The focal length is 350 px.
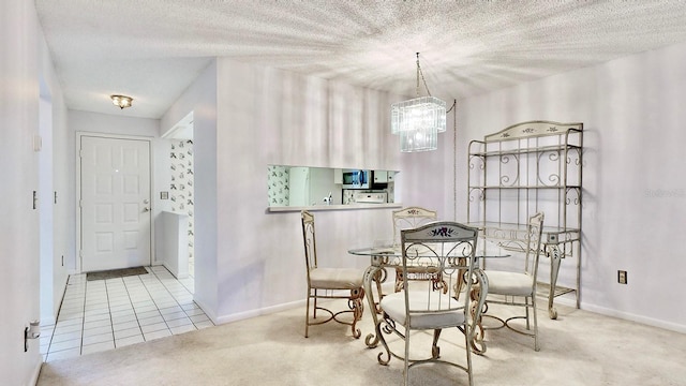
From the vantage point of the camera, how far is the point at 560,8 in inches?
89.7

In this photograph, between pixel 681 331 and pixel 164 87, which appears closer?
pixel 681 331

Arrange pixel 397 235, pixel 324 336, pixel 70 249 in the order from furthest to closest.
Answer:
pixel 70 249 → pixel 397 235 → pixel 324 336

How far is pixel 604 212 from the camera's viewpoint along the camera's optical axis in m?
3.31

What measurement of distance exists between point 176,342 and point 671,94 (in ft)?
14.6

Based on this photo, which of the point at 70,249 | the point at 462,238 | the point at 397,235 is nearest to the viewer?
the point at 462,238

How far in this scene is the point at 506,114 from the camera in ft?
13.4

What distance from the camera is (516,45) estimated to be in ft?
9.43

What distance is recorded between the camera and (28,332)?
75.2 inches

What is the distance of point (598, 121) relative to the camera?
11.0 feet

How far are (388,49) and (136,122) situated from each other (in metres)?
4.33

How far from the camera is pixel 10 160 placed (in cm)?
162

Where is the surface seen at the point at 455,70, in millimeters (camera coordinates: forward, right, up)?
(3494, 1118, 1225)

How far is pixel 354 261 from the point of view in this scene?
4004 millimetres

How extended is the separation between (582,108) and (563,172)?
64 cm

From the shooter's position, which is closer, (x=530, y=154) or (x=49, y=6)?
(x=49, y=6)

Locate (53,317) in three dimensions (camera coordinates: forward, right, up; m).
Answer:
(3.05, -2.53, -1.09)

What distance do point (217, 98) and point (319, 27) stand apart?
116 centimetres

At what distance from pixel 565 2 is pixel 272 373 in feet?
9.81

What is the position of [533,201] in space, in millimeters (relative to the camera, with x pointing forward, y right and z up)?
(3883, 2111, -89)

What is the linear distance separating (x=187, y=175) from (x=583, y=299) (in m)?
5.43

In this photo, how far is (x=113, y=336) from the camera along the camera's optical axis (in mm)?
2812

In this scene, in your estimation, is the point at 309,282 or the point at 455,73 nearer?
the point at 309,282
